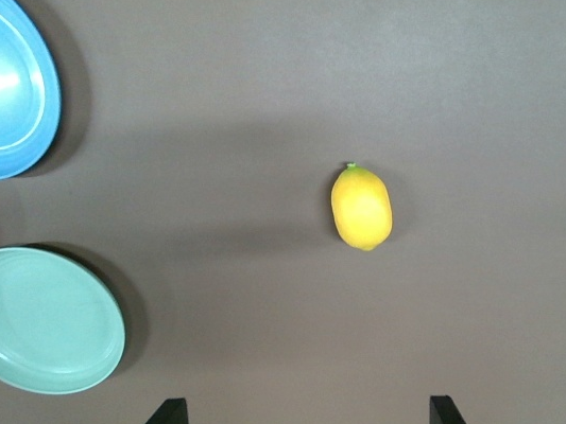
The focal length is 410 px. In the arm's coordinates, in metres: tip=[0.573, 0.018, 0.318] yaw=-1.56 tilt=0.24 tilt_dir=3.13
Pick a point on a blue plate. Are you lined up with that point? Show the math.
Blue plate: at (27, 78)
Where the gripper would land: (324, 207)
Offset right in the image ≈ -0.289 m
Offset up in the image ≈ 0.138 m
Image right, in the arm's axes = (cos(yaw), sin(yaw)) = (cos(-1.56), sin(-1.56)) = (0.011, -1.000)
Image up, in the arm's axes = (-sin(yaw), cos(yaw)) = (1.000, 0.011)
Move = offset right × image right + offset up × image up = -0.289 × (0.011, -1.000) + 0.138 × (1.000, 0.011) = (0.135, 0.291) m
New position = tip + move = (0.573, 0.018) + (0.135, 0.291) = (0.708, 0.309) m
Distance to move = √(0.135² + 0.291²) = 0.321 m
Lined up (within 0.02 m)? 0.321 ≥ 0.02, so no
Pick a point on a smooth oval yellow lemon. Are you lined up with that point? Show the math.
Smooth oval yellow lemon: at (361, 204)
Where the gripper would land: (324, 207)
Offset right in the image ≈ 0.037 m
Offset up in the image ≈ 0.018 m
Image right, in the arm's axes = (cos(yaw), sin(yaw)) = (cos(-1.56), sin(-1.56)) = (0.011, -1.000)
Image up, in the arm's axes = (-sin(yaw), cos(yaw)) = (1.000, 0.011)
Move = offset right × image right + offset up × image up = 0.037 × (0.011, -1.000) + 0.018 × (1.000, 0.011) = (0.018, -0.037) m
New position = tip + move = (0.573, 0.018) + (0.018, -0.037) = (0.591, -0.019) m
Distance to move = √(0.018² + (-0.037)²) = 0.041 m
Lined up (within 0.02 m)? 0.041 ≥ 0.02, so no
